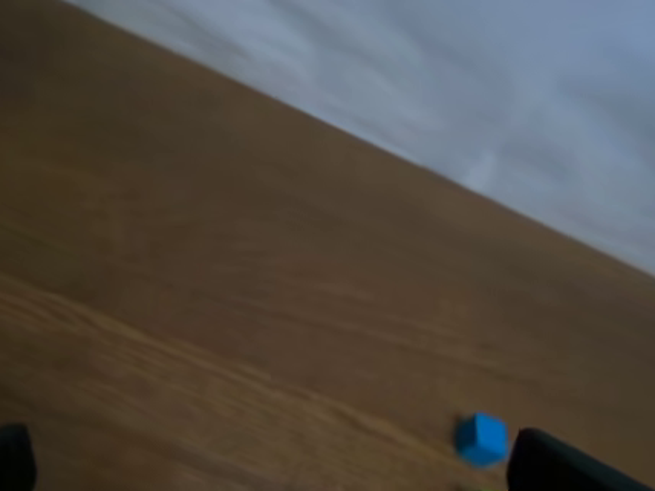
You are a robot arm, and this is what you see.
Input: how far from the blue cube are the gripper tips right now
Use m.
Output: approx. 0.331 m
